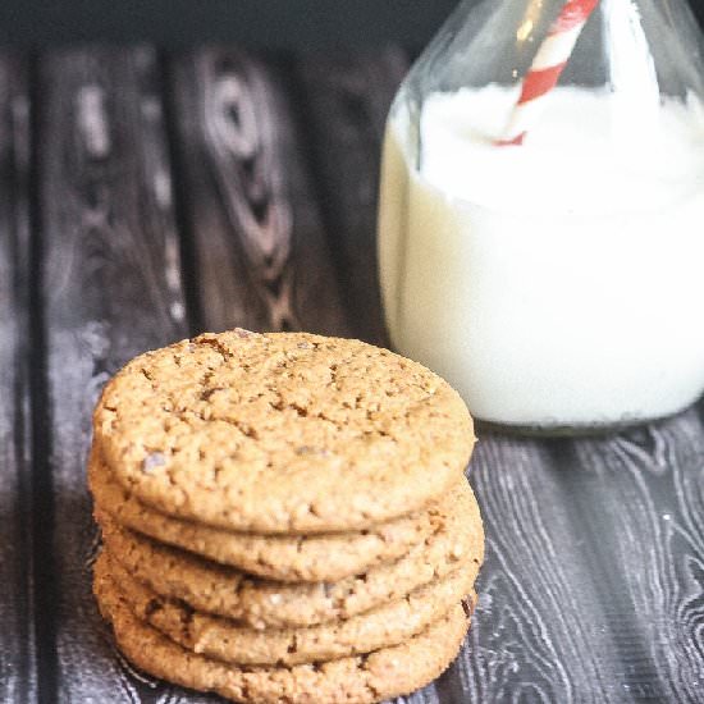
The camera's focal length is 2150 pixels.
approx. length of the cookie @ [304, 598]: 7.0 centimeters
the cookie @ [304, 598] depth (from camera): 42.4 centimeters
